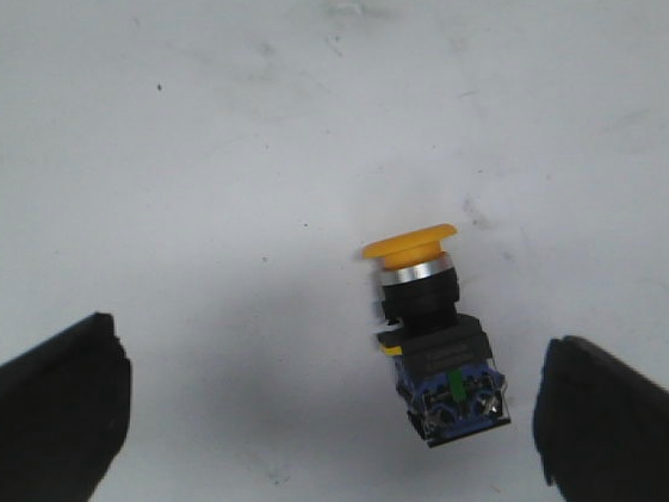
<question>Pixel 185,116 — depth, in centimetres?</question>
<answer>~24.7 cm.</answer>
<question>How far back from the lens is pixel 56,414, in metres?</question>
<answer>~0.087 m.</answer>
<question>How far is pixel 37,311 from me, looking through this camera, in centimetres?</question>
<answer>~23.4 cm.</answer>
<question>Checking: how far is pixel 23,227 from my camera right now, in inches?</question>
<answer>~9.3 in.</answer>
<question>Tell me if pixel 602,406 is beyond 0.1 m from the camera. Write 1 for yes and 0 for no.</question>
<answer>0</answer>
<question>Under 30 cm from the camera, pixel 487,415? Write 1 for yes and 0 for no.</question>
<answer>1</answer>
